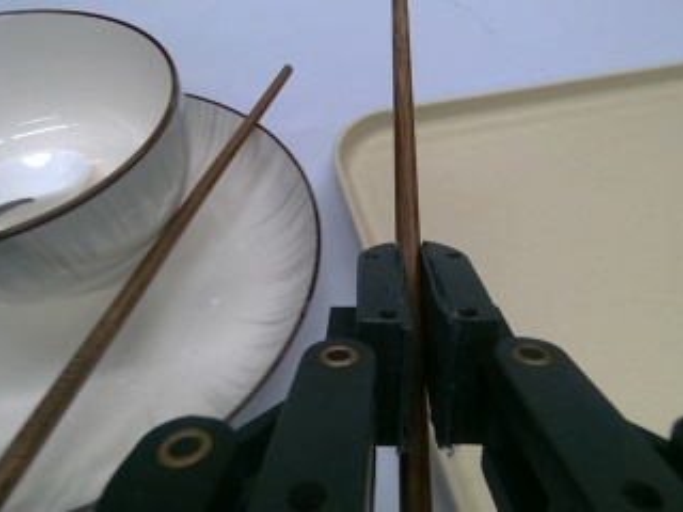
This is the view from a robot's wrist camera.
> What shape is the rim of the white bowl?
Round, like a circle
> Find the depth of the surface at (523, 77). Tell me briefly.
Close to 27.8 cm.
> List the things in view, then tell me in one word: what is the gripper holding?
Chopstick
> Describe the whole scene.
A dark gripper holds a thin brown wooden stick upright in the view, with a similar stick lying across a white plate on the left. A white bowl with a brown rim sits on the plate, and a beige tray with rounded corners is on the right. Everything rests on a pale, bluish-white surface.
